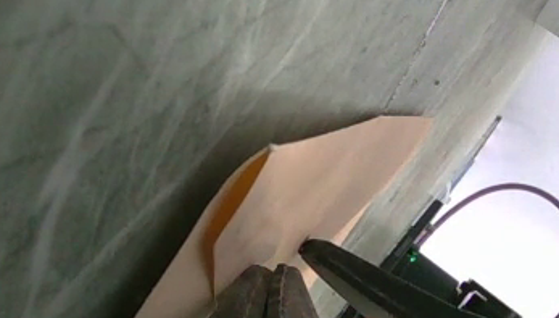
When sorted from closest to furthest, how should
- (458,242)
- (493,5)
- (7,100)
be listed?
(7,100) < (493,5) < (458,242)

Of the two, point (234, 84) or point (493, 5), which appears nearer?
point (234, 84)

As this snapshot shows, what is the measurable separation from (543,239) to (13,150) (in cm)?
93.9

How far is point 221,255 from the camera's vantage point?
110 mm

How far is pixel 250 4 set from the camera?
0.070 meters

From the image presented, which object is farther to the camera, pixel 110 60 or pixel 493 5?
pixel 493 5

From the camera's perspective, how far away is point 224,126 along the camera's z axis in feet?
0.279

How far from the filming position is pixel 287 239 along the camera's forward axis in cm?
15.2

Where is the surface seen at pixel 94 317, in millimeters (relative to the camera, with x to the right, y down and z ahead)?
(-24, 20, 88)

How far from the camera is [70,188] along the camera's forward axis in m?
0.062

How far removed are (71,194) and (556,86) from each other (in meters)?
0.829

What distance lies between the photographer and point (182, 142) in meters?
0.078

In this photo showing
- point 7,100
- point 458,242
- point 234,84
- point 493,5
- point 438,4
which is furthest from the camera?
point 458,242

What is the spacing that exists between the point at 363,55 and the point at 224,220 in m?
0.039

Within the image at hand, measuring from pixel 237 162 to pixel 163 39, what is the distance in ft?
0.129

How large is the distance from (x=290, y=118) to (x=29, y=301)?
0.163 feet

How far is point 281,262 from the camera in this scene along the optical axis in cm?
16.0

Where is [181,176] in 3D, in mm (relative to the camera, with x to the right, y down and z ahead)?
(-12, 2, 83)

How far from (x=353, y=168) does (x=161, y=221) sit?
0.284 ft

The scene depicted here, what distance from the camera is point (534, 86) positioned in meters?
0.827

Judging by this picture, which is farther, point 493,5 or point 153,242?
point 493,5

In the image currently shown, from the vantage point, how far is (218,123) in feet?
0.271

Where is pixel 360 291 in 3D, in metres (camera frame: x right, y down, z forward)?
(0.020, 0.032, 0.169)
